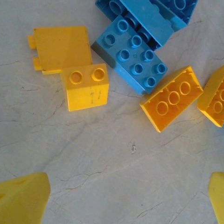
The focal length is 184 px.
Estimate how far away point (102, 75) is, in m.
0.133
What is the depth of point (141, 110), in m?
0.183
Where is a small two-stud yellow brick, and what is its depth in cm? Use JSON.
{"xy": [84, 86], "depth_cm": 13.0}
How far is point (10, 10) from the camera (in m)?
0.134
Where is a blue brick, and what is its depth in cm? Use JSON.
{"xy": [132, 58], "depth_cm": 15.4}
